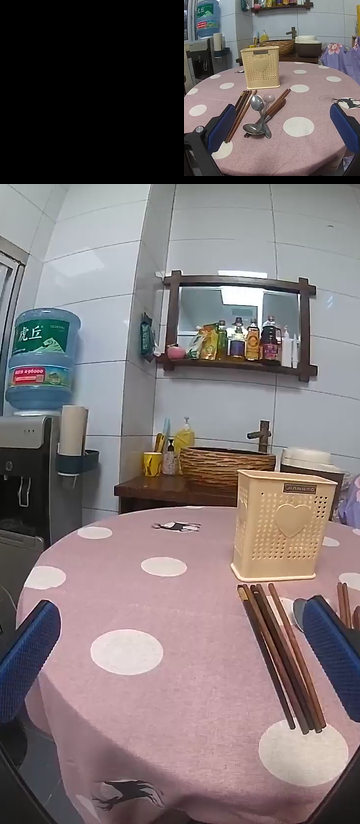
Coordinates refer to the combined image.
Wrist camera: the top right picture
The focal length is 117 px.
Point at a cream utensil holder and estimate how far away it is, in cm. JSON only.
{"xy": [260, 68], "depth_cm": 42.3}
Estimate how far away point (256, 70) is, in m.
0.425
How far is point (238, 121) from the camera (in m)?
0.263
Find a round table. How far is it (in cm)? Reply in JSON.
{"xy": [320, 148], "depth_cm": 17.8}
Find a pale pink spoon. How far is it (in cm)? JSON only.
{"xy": [269, 97], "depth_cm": 35.8}
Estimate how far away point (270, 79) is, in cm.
44.3
